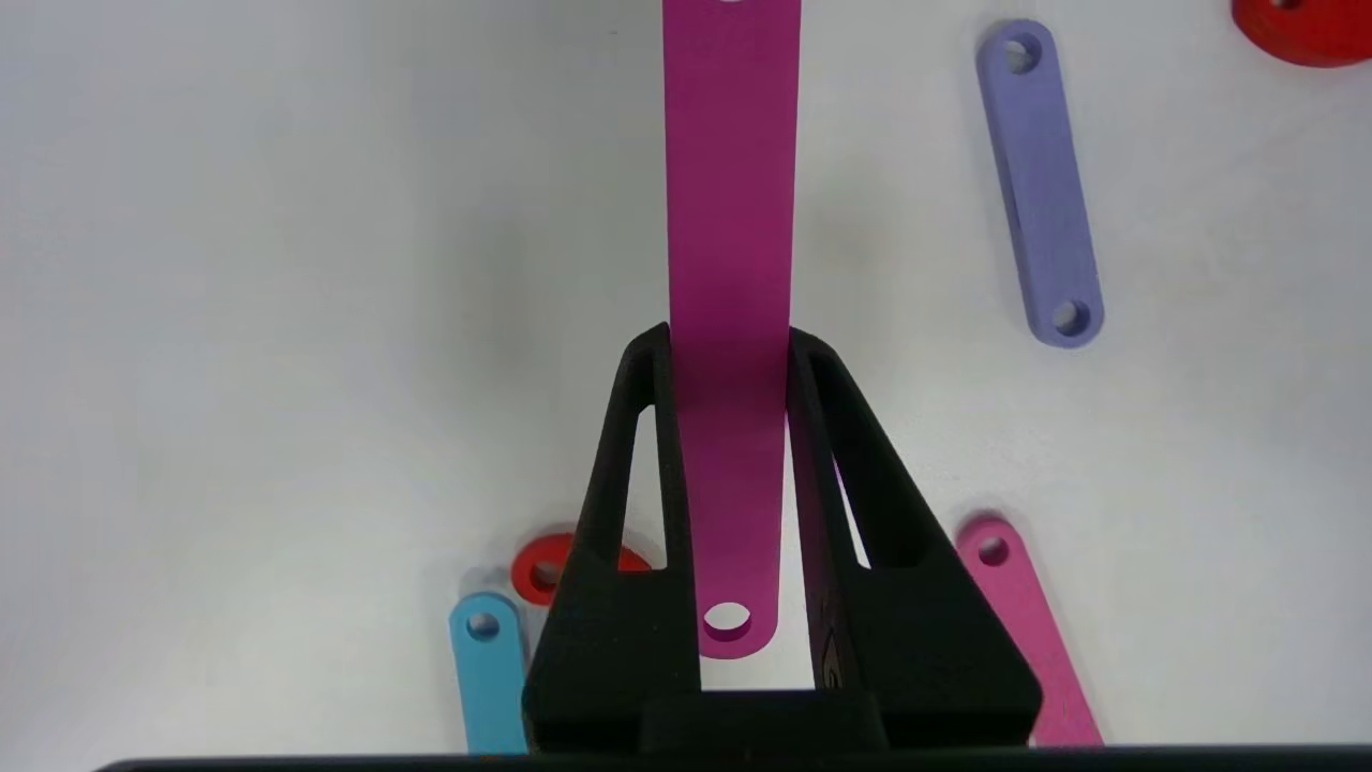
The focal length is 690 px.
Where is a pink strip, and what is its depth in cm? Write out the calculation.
Position in the image: (721, 328)
Opposite edges: (671, 329), (788, 329)
Apparent span = 788 - 671 = 117 px
True span ≈ 2.0 cm
Distance from the camera = focal length × true span / apparent span = 690 × 2.0 / 117 = 11.8 cm
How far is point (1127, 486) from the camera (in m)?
0.203
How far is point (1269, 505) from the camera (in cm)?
20.2
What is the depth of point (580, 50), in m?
0.189
